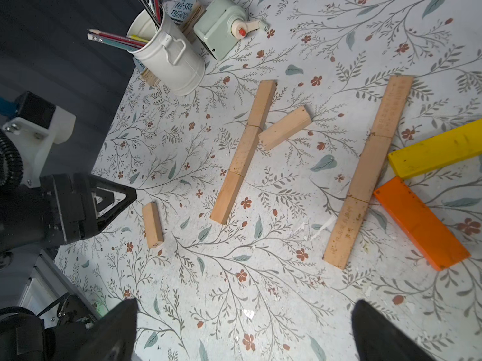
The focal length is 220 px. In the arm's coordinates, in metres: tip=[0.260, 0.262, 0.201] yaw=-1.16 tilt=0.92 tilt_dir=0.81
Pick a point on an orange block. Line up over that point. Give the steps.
Orange block: at (421, 224)
Spot straight below the gripper: (319, 290)
Gap right in the image ≈ 0.108 m
Gap up in the image ≈ 0.061 m
Image right, in the arm's axes = (cos(yaw), sin(yaw)) = (cos(-1.16), sin(-1.16)) = (0.399, -0.917)
Image up, in the arm's axes = (-sin(yaw), cos(yaw)) = (0.917, 0.399)
Move = gap right × image right + gap up × image up = 0.108 × (0.399, -0.917) + 0.061 × (0.917, 0.399) = (0.099, -0.075) m
Target = tip + move = (0.260, 0.262) + (0.099, -0.075) = (0.359, 0.187) m
Length of the move = √(0.099² + (-0.075)²) = 0.124 m
Lined up already (within 0.02 m)? 0.124 ≥ 0.02, so no
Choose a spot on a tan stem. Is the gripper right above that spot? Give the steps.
Tan stem: at (240, 156)
Spot straight below the gripper: (319, 290)
Gap right in the image ≈ -0.098 m
Gap up in the image ≈ 0.177 m
Image right, in the arm's axes = (cos(yaw), sin(yaw)) = (cos(-1.16), sin(-1.16)) = (0.399, -0.917)
Image up, in the arm's axes = (-sin(yaw), cos(yaw)) = (0.917, 0.399)
Move = gap right × image right + gap up × image up = -0.098 × (0.399, -0.917) + 0.177 × (0.917, 0.399) = (0.123, 0.160) m
Target = tip + move = (0.260, 0.262) + (0.123, 0.160) = (0.383, 0.422) m
Length of the move = √(0.123² + 0.160²) = 0.202 m
Lined up (within 0.02 m)? 0.202 ≥ 0.02, so no
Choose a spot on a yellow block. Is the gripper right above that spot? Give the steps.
Yellow block: at (447, 147)
Spot straight below the gripper: (319, 290)
Gap right in the image ≈ 0.144 m
Gap up in the image ≈ 0.131 m
Image right, in the arm's axes = (cos(yaw), sin(yaw)) = (cos(-1.16), sin(-1.16)) = (0.399, -0.917)
Image up, in the arm's axes = (-sin(yaw), cos(yaw)) = (0.917, 0.399)
Move = gap right × image right + gap up × image up = 0.144 × (0.399, -0.917) + 0.131 × (0.917, 0.399) = (0.178, -0.080) m
Target = tip + move = (0.260, 0.262) + (0.178, -0.080) = (0.438, 0.182) m
Length of the move = √(0.178² + (-0.080)²) = 0.195 m
Lined up (within 0.02 m)? 0.195 ≥ 0.02, so no
